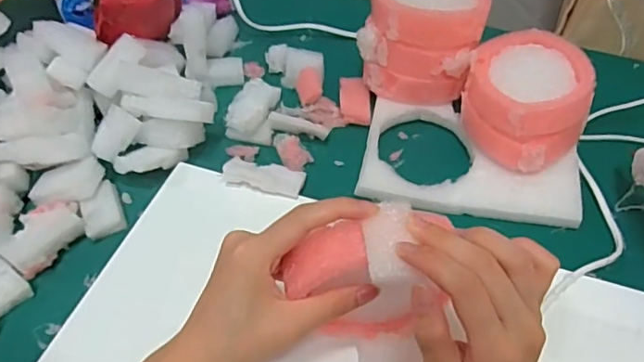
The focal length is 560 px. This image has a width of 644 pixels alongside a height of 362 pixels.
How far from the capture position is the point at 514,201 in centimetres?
43.3

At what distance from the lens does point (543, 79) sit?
424mm

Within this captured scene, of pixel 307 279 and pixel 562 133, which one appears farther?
pixel 562 133

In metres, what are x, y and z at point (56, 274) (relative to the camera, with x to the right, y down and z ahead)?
(-0.182, 0.066, 0.419)

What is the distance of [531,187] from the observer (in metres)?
0.43

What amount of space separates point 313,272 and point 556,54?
289 millimetres

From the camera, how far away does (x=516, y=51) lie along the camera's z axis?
0.45 metres

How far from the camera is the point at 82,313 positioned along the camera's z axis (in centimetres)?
39.8

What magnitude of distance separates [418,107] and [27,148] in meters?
0.30

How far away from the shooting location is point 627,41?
547mm

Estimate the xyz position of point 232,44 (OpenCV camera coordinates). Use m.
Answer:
(-0.083, -0.132, 0.568)

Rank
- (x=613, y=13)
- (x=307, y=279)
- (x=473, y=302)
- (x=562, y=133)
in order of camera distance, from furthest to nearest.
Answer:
(x=613, y=13)
(x=562, y=133)
(x=307, y=279)
(x=473, y=302)

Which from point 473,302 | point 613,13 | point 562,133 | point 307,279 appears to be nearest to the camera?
point 473,302

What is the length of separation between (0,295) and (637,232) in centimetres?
46.7

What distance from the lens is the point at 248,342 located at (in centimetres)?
28.9

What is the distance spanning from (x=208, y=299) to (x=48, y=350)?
0.467ft

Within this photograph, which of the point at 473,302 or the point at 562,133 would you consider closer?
the point at 473,302

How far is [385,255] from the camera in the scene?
27.4cm

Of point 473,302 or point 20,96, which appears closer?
point 473,302

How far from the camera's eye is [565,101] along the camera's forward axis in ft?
1.33

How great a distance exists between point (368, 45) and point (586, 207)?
226mm

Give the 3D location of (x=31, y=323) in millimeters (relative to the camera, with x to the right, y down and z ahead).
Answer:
(-188, 94, 394)

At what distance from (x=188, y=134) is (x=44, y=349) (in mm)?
184
